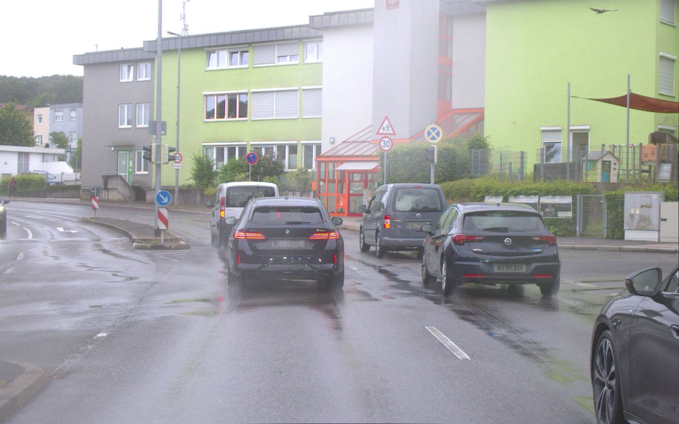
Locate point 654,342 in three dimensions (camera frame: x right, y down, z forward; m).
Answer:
(1.74, 0.73, 6.64)

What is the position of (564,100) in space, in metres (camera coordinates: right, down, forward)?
(10.56, -4.95, 56.40)

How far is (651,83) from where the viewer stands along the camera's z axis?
2117 inches

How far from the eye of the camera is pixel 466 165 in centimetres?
4808

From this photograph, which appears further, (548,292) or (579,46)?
(579,46)

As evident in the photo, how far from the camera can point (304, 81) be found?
72702mm

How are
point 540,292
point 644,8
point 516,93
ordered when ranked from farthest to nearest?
point 516,93, point 644,8, point 540,292

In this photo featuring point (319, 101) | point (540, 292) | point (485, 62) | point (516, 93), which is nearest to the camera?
point (540, 292)

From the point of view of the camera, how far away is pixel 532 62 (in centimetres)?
5740

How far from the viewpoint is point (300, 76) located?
239 feet

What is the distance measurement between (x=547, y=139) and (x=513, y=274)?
132ft

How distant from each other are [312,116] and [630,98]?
3044 cm

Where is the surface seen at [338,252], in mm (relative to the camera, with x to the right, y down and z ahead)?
(16, 685, 18717)

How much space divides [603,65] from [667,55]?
9.95 ft

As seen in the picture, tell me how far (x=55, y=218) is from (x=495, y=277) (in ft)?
31.1

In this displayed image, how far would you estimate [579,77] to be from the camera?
55.9m

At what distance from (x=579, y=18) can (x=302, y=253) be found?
40.2 metres

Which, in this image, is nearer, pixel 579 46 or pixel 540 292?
pixel 540 292

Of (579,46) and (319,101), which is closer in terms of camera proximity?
(579,46)

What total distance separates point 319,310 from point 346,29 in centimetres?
5248

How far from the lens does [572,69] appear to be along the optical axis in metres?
56.1

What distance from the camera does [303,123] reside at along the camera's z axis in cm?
7268

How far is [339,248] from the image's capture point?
61.4 feet
